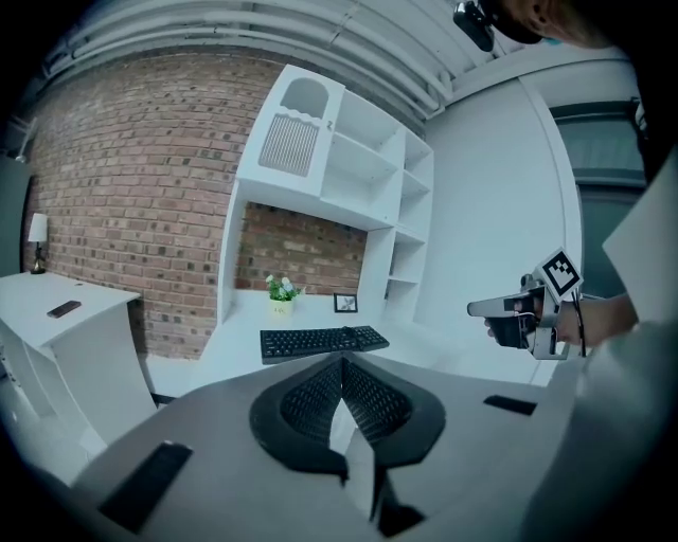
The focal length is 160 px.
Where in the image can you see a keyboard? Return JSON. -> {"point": [321, 342]}
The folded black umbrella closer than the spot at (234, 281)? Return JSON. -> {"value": null}
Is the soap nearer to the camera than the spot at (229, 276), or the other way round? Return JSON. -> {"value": null}
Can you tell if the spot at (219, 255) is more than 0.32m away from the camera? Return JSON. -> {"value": true}
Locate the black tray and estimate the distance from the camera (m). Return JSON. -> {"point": null, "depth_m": null}
